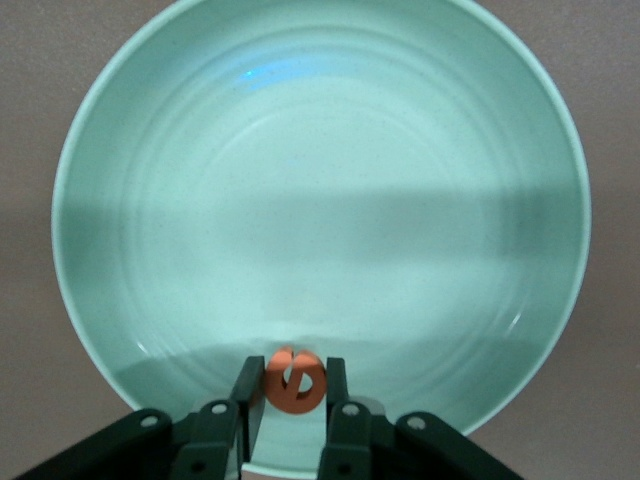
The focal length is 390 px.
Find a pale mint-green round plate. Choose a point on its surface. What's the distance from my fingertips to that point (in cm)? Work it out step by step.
Where the fingertips would meet: at (297, 382), depth ≈ 16.4 cm
Pale mint-green round plate: at (150, 250), depth ≈ 16.0 cm
Ahead = object depth − fingertip depth = 16.0 − 16.4 = -0.4 cm
Right of the fingertips ≈ -6.0 cm
Down from the fingertips ≈ -5.6 cm
Total distance = √(ahead² + right² + down²) = √((-0.4)² + (-6.0)² + (-5.6)²) = 8.2 cm
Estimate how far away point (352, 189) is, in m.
0.159
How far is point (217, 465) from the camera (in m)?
0.088
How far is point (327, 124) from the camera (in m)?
0.152
